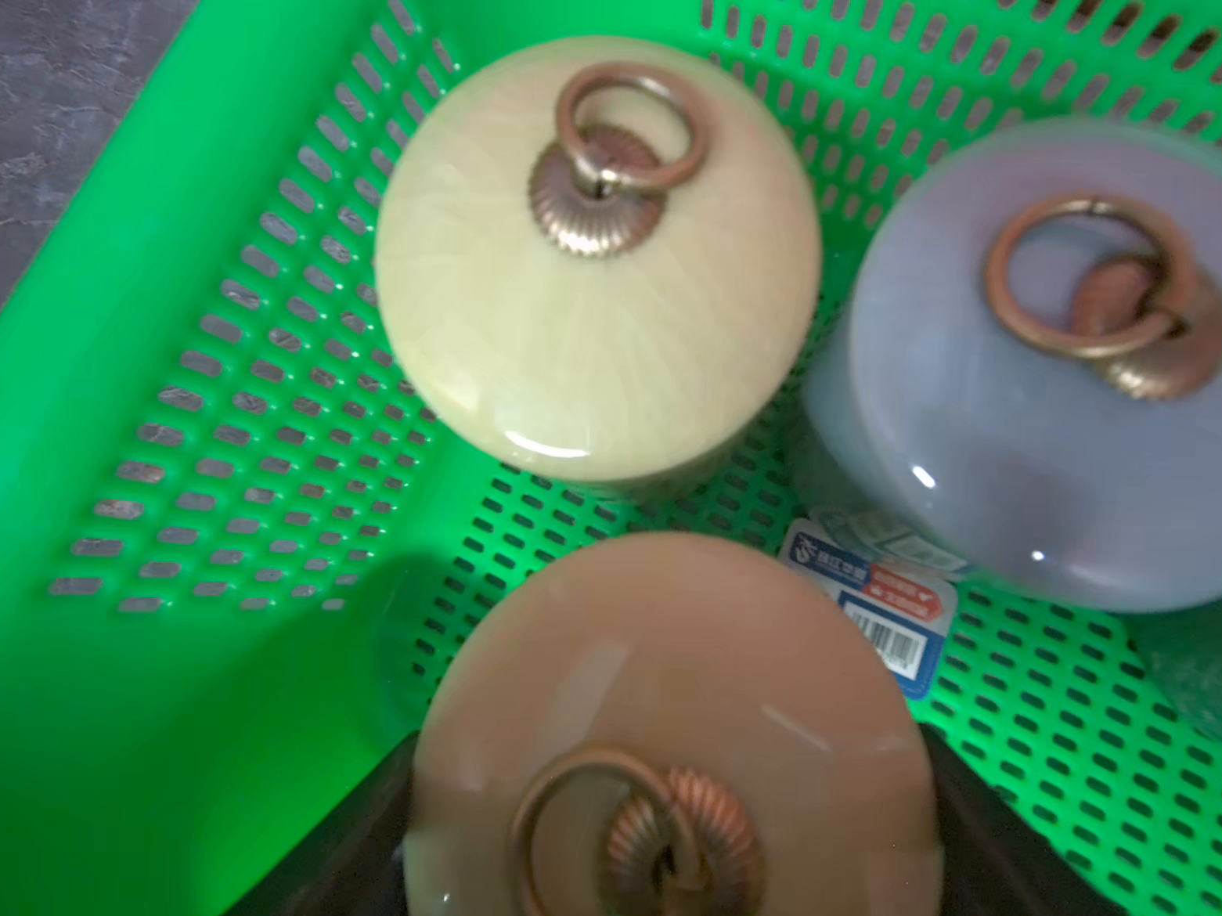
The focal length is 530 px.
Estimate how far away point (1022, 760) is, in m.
0.155
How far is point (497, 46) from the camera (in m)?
0.132
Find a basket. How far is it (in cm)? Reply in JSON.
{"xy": [83, 691], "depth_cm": 10.0}
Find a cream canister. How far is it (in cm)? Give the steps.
Pixel: (594, 267)
Edges: (542, 475), (653, 43)
Size in the image = √((653 − 542)² + (475 − 43)²) = 446 px
Real size ≈ 7.5 cm
Depth = focal length × real size / size in the image = 530 × 7.5 / 446 = 8.9 cm
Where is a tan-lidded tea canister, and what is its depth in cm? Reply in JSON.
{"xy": [673, 691], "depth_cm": 6.7}
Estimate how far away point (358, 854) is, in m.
0.069
